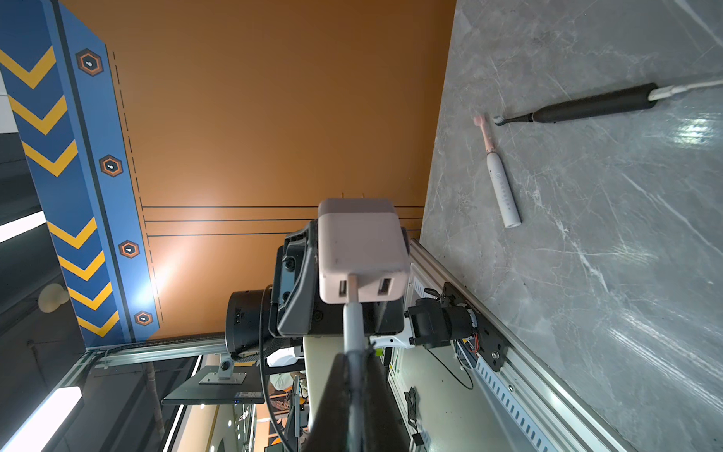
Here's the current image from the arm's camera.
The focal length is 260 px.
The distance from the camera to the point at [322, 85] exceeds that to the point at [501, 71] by 15 cm.
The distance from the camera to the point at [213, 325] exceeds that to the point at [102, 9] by 29 cm.
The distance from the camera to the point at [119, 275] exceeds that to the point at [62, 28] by 18 cm.
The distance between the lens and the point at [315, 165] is 70 cm.
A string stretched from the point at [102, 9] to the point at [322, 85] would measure 44 cm.
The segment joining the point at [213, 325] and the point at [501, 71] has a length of 94 cm.
